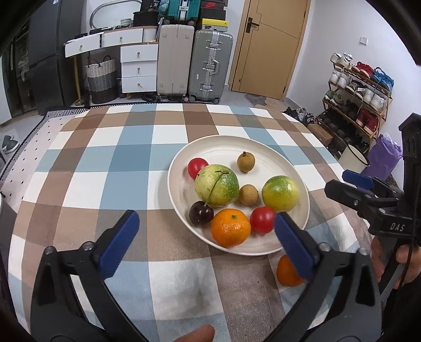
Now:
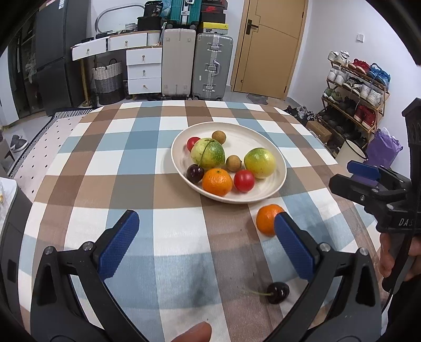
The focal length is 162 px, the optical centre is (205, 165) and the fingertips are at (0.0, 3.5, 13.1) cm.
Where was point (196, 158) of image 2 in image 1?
[203, 194]
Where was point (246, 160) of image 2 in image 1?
[266, 193]
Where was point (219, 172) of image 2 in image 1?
[235, 217]
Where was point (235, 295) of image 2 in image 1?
out of view
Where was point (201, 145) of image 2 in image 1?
[209, 176]
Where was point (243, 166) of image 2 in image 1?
[260, 199]
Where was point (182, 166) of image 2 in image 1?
[183, 200]
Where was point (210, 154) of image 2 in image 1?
[223, 190]
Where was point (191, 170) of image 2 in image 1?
[196, 211]
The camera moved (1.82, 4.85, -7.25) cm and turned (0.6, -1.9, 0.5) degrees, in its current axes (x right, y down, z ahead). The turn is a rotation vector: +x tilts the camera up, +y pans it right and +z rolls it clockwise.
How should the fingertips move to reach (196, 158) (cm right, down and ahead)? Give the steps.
Same point in image 1: (203, 194)
Lens distortion: small
With the camera's turn undone = (203, 194) rotated by (-0.6, 1.9, -0.5) degrees = (209, 196)
Shift in y = 196 − 158 = 38 px
Pixels from centre = 196 − 165 = 31 px
Depth = (focal length × move down − pixels from centre × move ahead) ÷ shift = (162 × 4.85 − 31 × (-7.25)) ÷ 38 = (785.7 − (-224.75)) ÷ 38 = 1010.45 ÷ 38 = 26.6 cm
Right of the camera = (x − centre x) × depth ÷ focal length = (196 − 205) × 26.6 ÷ 162 = -1.5 cm
Down from the camera = (y − centre y) × depth ÷ focal length = (158 − 165) × 26.6 ÷ 162 = -1.1 cm
Offset = (right, down, depth) − fingertips = (-1.5, -1.1, 26.6) − (0.0, 3.5, 13.1) = (-1.5, -4.6, 13.5) cm
Between the fingers? no
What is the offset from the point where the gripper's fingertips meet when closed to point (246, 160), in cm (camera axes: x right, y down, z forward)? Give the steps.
Same point in image 1: (266, 193)
Lens distortion: small
With the camera's turn undone = (266, 193) rotated by (-0.6, 1.9, -0.5) degrees = (273, 195)
Shift in y = 195 − 160 = 35 px
Pixels from centre = 195 − 165 = 30 px
Depth = (focal length × move down − pixels from centre × move ahead) ÷ shift = (162 × 4.85 − 30 × (-7.25)) ÷ 35 = (785.7 − (-217.5)) ÷ 35 = 1003.2 ÷ 35 = 28.7 cm
Right of the camera ≈ 7.4 cm
Down from the camera ≈ -0.9 cm
Offset = (right, down, depth) − fingertips = (7.4, -0.9, 28.7) − (0.0, 3.5, 13.1) = (7.4, -4.4, 15.6) cm
Between the fingers? no
